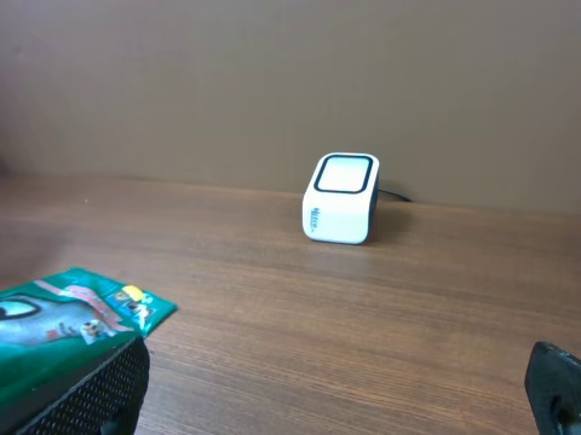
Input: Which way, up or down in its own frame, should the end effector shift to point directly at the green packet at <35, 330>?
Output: down
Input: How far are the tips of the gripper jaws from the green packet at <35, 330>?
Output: 0.405m
